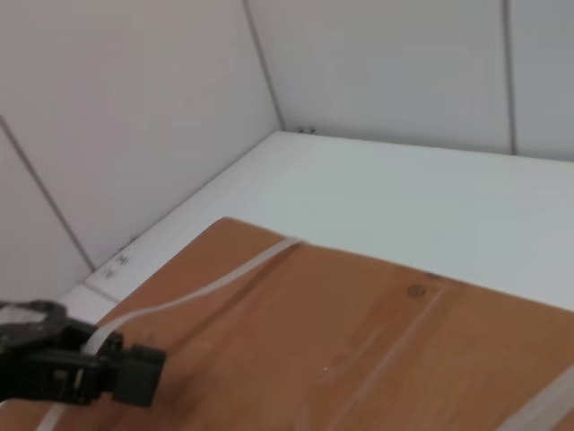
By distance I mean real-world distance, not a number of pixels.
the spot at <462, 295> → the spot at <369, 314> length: 8 cm
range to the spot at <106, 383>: 39 cm
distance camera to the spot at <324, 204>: 70 cm
